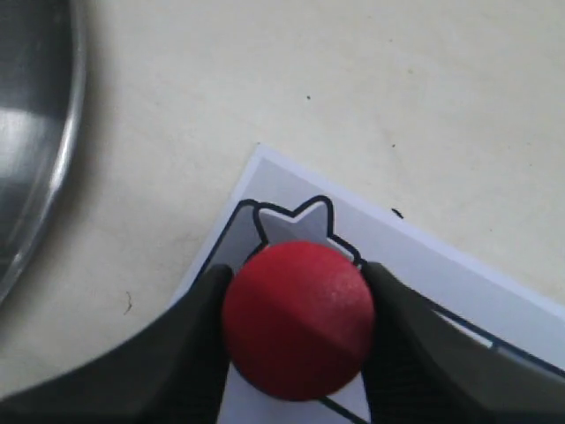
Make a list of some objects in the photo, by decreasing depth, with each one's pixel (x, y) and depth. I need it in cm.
- metal bowl: [42, 51], 15.5 cm
- white paper card: [274, 200], 15.5 cm

